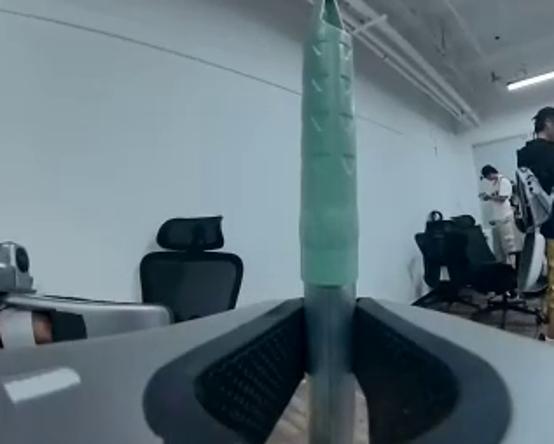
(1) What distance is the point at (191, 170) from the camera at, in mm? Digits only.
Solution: 1479
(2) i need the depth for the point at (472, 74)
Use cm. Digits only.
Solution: 333.0
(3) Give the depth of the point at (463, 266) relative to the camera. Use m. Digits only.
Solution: 2.145
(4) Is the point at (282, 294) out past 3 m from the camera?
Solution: No
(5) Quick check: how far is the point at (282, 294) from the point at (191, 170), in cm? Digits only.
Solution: 97.8
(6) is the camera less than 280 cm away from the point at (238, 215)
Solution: Yes
